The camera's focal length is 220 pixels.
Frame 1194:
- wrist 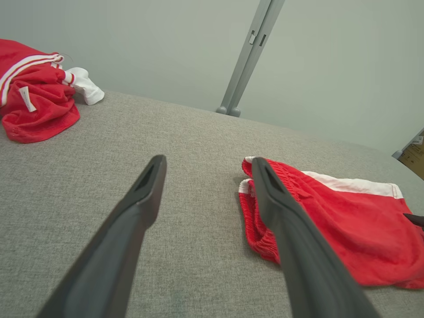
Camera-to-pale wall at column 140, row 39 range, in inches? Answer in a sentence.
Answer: The distance between the camera and the pale wall at column 140, row 39 comes out to 27.0 inches.
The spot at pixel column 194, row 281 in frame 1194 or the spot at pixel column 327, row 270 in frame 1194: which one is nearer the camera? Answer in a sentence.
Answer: Looking at the spot at pixel column 194, row 281 in frame 1194 and the spot at pixel column 327, row 270 in frame 1194, the camera sits closer to the spot at pixel column 327, row 270 in frame 1194.
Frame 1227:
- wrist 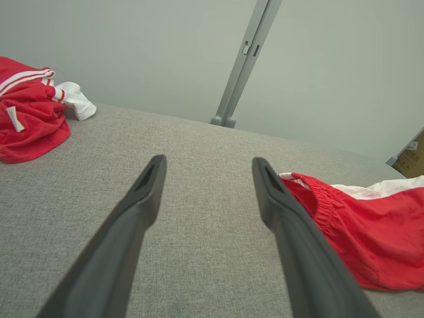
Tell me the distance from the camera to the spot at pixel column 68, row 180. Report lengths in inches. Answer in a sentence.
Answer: From where the picture was taken, the spot at pixel column 68, row 180 is about 8.5 inches away.
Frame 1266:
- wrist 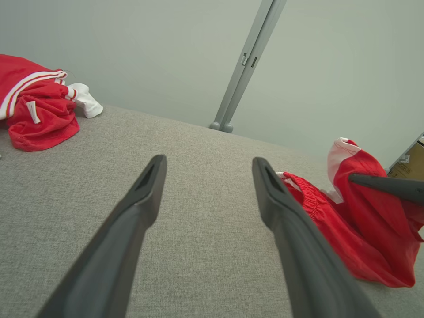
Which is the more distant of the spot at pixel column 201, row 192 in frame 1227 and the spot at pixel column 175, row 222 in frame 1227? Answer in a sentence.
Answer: Of the pair the spot at pixel column 201, row 192 in frame 1227 and the spot at pixel column 175, row 222 in frame 1227, the one farther out is the spot at pixel column 201, row 192 in frame 1227.
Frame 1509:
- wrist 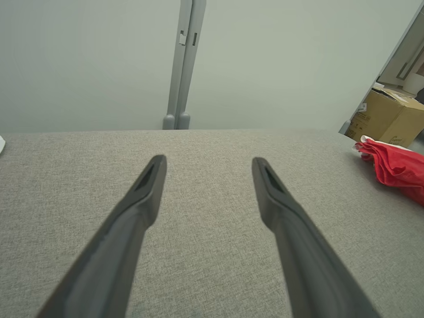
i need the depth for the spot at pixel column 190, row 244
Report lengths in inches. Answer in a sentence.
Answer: In this image, the depth of the spot at pixel column 190, row 244 is roughly 8.7 inches.
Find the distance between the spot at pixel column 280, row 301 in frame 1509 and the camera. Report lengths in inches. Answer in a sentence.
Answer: In camera coordinates, the spot at pixel column 280, row 301 in frame 1509 has a depth of 7.8 inches.
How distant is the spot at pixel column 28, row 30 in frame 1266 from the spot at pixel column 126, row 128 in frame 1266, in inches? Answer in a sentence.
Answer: In the real scene, the spot at pixel column 126, row 128 in frame 1266 and the spot at pixel column 28, row 30 in frame 1266 are separated by 23.3 inches, point to point.
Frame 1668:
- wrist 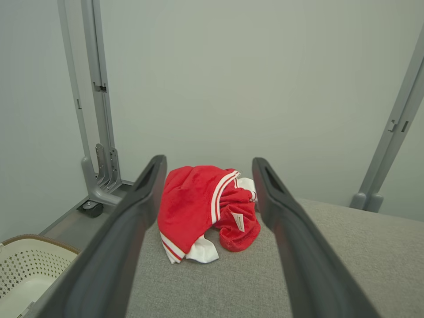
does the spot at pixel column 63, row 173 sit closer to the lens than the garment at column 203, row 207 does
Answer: nope
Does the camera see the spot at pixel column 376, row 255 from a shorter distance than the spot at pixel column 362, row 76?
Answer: yep
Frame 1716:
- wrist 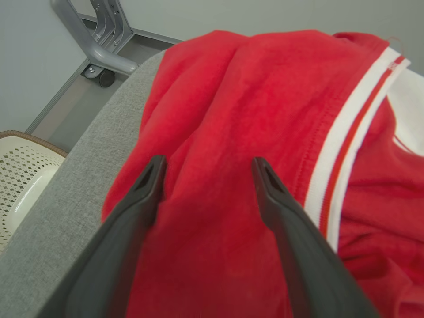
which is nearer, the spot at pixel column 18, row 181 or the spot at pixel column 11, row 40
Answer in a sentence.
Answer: Between the spot at pixel column 18, row 181 and the spot at pixel column 11, row 40, the one more in the foreground is the spot at pixel column 11, row 40.
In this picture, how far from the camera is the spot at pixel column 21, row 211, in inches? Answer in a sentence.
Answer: The distance between the camera and the spot at pixel column 21, row 211 comes out to 17.4 inches.
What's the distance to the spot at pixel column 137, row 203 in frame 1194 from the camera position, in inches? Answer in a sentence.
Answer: The range from the camera to the spot at pixel column 137, row 203 in frame 1194 is 3.2 inches.
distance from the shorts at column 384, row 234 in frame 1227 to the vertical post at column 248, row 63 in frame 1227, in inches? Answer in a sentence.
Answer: The real-world distance between the shorts at column 384, row 234 in frame 1227 and the vertical post at column 248, row 63 in frame 1227 is approximately 26.4 inches.
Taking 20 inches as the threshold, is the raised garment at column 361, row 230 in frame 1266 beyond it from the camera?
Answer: nope
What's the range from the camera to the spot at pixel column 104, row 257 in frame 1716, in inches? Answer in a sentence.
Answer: The distance between the lens and the spot at pixel column 104, row 257 in frame 1716 is 2.5 inches.
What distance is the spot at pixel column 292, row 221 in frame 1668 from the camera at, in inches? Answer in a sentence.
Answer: The photo places the spot at pixel column 292, row 221 in frame 1668 at a depth of 3.1 inches.
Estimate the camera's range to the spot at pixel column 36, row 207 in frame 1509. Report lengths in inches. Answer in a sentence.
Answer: Seen from the camera, the spot at pixel column 36, row 207 in frame 1509 lies at a depth of 8.2 inches.
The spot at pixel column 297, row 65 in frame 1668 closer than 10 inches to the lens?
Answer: nope
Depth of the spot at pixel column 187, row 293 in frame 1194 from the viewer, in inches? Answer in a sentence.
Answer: The range from the camera to the spot at pixel column 187, row 293 in frame 1194 is 6.4 inches.
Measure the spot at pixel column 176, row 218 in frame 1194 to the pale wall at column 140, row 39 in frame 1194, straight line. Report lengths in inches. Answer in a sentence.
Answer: The vector from the spot at pixel column 176, row 218 in frame 1194 to the pale wall at column 140, row 39 in frame 1194 has a length of 26.6 inches.
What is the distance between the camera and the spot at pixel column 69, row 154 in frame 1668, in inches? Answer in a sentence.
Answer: The estimated depth of the spot at pixel column 69, row 154 in frame 1668 from the camera is 26.2 inches.
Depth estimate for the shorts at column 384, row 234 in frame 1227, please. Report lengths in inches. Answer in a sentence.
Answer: Along the camera's viewing axis, the shorts at column 384, row 234 in frame 1227 is 10.4 inches out.
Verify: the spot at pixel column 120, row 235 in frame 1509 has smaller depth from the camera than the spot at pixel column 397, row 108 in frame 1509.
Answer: yep
